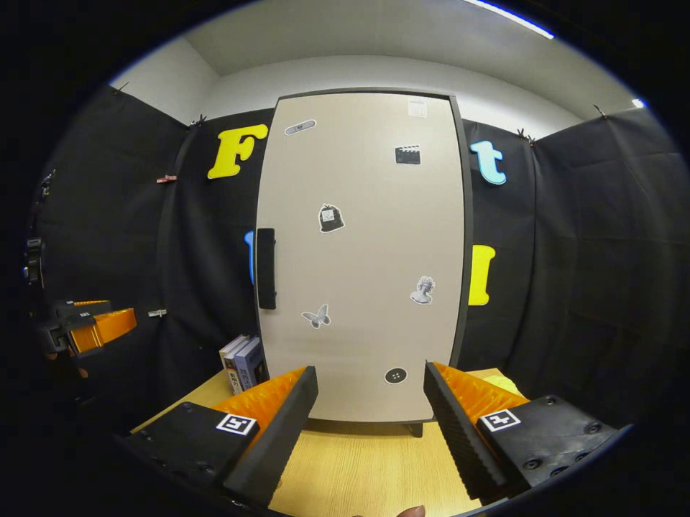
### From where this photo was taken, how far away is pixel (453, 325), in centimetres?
15.1 cm.

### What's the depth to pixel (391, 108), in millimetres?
149 mm.

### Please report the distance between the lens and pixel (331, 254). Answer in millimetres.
161 mm.

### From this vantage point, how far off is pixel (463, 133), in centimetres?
14.2 cm.

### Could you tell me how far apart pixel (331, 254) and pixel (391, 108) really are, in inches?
5.7 in.

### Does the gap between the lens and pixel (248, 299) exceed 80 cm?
No.

